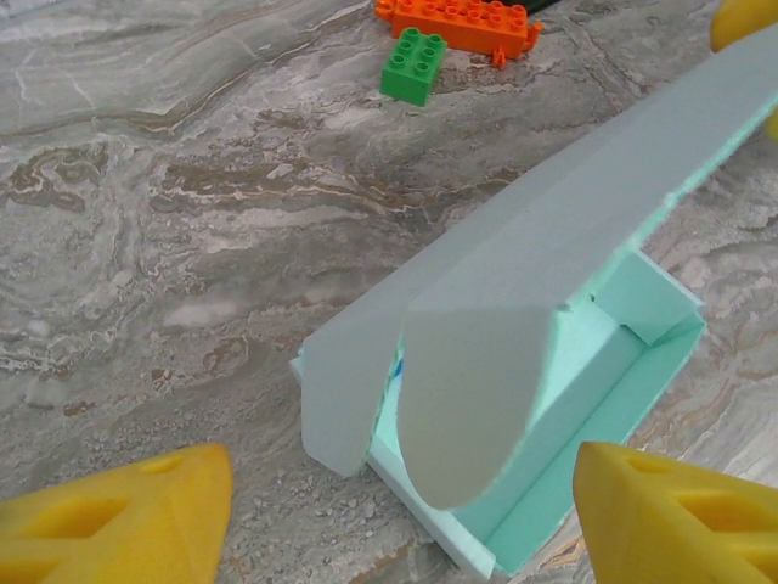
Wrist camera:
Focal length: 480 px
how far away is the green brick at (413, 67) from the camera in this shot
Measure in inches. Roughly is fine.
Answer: 12 in
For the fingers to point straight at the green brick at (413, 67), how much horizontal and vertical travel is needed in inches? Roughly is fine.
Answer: 0 in to the right and 3 in up
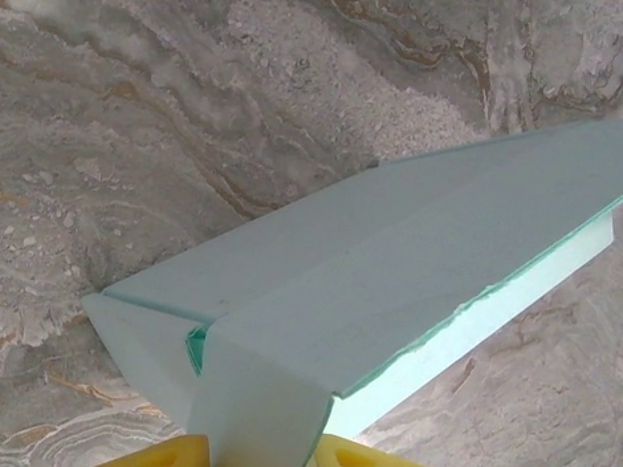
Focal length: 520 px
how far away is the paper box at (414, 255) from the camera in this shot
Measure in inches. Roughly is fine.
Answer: 4 in
